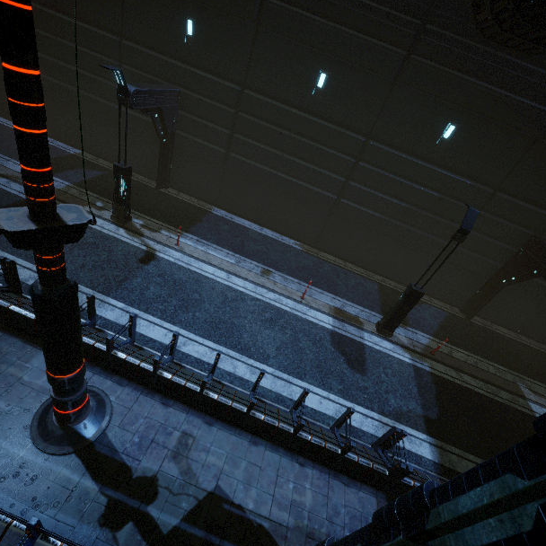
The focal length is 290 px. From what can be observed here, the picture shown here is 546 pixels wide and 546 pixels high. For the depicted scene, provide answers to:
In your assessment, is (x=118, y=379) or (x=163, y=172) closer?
(x=118, y=379)

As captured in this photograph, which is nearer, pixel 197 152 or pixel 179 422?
pixel 179 422

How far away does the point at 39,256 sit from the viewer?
11.7ft

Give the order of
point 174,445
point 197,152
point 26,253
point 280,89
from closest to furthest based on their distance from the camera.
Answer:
1. point 174,445
2. point 26,253
3. point 280,89
4. point 197,152

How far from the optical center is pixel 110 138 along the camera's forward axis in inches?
610

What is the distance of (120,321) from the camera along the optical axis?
8.44 metres

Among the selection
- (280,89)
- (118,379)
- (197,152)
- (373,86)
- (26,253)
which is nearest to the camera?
(118,379)

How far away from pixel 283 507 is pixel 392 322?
24.9 feet

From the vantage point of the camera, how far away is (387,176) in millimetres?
13140

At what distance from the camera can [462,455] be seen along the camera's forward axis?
873cm

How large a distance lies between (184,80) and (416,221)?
12668 mm

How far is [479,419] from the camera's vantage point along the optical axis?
10.1m

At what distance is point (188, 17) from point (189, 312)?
1226 centimetres

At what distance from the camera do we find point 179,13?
38.8 ft

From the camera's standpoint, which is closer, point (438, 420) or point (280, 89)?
point (438, 420)

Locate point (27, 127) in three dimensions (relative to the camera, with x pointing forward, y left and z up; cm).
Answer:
(272, 237, 140)

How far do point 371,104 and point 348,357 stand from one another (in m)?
10.3

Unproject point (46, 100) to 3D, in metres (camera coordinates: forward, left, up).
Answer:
(15.16, 12.20, 9.30)

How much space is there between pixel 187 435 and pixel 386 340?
8.42 m

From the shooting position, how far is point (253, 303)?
10894 millimetres

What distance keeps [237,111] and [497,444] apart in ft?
53.8

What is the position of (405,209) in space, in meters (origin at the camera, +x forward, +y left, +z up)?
(13.73, -6.31, 3.02)

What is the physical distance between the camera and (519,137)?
11.5 m
